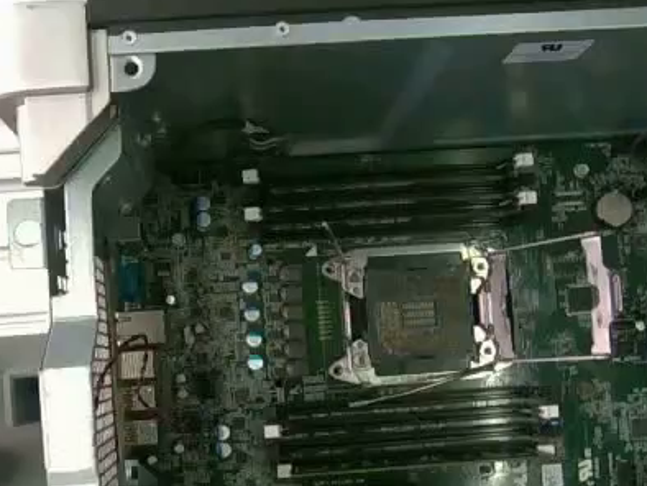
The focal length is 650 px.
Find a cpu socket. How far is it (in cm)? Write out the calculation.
Position in the image: (426, 311)
Edges: (343, 318), (506, 308)
Size in pixels = sqrt((506 - 343)^2 + (318 - 308)^2) = 163 px
Real size ≈ 9.0 cm
Distance = focal length * real size / size in pixels = 650 * 9.0 / 163 = 35.9 cm
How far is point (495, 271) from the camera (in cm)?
35.9
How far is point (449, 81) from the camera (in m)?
0.264
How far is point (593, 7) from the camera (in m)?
0.216
